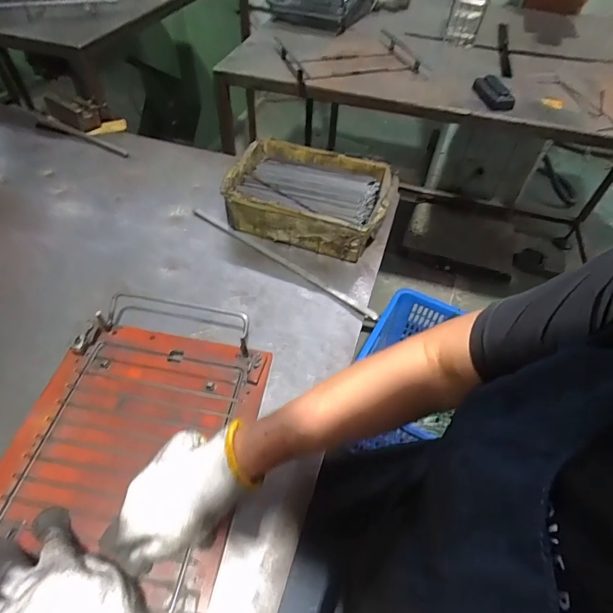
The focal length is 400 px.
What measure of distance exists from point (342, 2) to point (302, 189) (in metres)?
0.623

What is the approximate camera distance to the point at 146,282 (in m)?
0.582

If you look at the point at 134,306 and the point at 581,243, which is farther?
the point at 581,243

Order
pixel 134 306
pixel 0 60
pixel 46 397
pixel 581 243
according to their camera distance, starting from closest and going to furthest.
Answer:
pixel 46 397 < pixel 134 306 < pixel 581 243 < pixel 0 60

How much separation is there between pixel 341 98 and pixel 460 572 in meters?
0.836

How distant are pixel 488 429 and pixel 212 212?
55.4cm

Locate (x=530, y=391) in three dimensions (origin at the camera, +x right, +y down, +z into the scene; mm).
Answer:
(140, 53, 249)

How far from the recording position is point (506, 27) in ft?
3.517

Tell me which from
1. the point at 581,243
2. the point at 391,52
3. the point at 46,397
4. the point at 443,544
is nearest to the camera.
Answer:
the point at 443,544

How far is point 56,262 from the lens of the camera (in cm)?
58.5

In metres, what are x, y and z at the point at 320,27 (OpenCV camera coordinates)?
(0.034, -0.709, 1.012)

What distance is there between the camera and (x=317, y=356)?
524mm

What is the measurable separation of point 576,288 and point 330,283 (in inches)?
14.25

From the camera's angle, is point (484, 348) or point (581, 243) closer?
point (484, 348)

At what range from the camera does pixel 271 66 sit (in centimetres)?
84.0

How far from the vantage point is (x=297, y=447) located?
0.335 m

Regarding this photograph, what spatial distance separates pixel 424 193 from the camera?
5.641ft

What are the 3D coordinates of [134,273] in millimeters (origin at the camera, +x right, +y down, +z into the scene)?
(-254, -49, 588)

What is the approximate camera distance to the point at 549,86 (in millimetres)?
791

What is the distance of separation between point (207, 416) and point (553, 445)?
1.120 ft

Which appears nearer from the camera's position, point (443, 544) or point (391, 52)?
point (443, 544)

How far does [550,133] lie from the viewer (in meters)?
0.778

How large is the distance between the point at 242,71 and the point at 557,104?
61.5 centimetres
